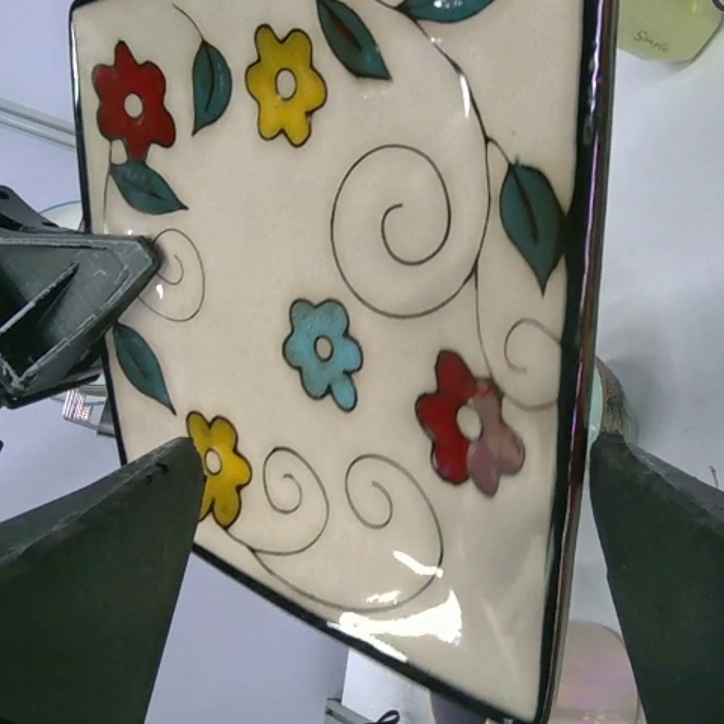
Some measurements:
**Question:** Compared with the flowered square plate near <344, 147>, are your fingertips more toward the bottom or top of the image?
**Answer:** Bottom.

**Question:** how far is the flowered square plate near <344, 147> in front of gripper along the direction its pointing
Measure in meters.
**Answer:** Around 0.083m.

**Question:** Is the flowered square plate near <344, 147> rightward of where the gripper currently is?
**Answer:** No.

